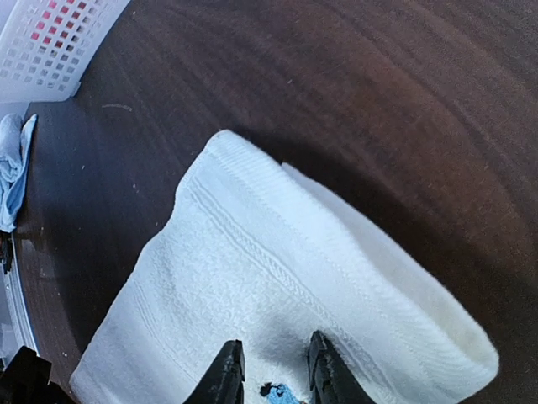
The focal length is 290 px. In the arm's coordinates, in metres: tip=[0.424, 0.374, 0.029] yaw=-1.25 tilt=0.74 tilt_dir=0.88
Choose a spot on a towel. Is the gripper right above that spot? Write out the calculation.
Towel: pixel (262, 260)
Where the gripper would land: (282, 349)
Offset right in the image ~ -0.007 m
Offset up in the image ~ 0.034 m
Image right, in the arm's axes = (cos(yaw), sin(yaw)) = (cos(-1.25), sin(-1.25)) = (0.315, -0.949)
Image up, in the arm's axes = (-sin(yaw), cos(yaw)) = (0.949, 0.315)
Move = offset right * image right + offset up * image up = -0.007 * (0.315, -0.949) + 0.034 * (0.949, 0.315) = (0.030, 0.017) m
Goal = tip + move = (0.424, 0.374) + (0.030, 0.017) = (0.454, 0.391) m
Length of the move = sqrt(0.030**2 + 0.017**2) = 0.034 m
Lined up (within 0.02 m)? 0.034 >= 0.02, so no
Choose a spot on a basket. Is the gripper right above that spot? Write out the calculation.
Basket: pixel (51, 38)
Where the gripper would land: (282, 349)
Offset right in the image ~ -0.196 m
Offset up in the image ~ 0.217 m
Image right, in the arm's axes = (cos(yaw), sin(yaw)) = (cos(-1.25), sin(-1.25)) = (0.315, -0.949)
Image up, in the arm's axes = (-sin(yaw), cos(yaw)) = (0.949, 0.315)
Move = offset right * image right + offset up * image up = -0.196 * (0.315, -0.949) + 0.217 * (0.949, 0.315) = (0.144, 0.254) m
Goal = tip + move = (0.424, 0.374) + (0.144, 0.254) = (0.568, 0.628) m
Length of the move = sqrt(0.144**2 + 0.254**2) = 0.292 m
Lined up (within 0.02 m)? 0.292 >= 0.02, so no
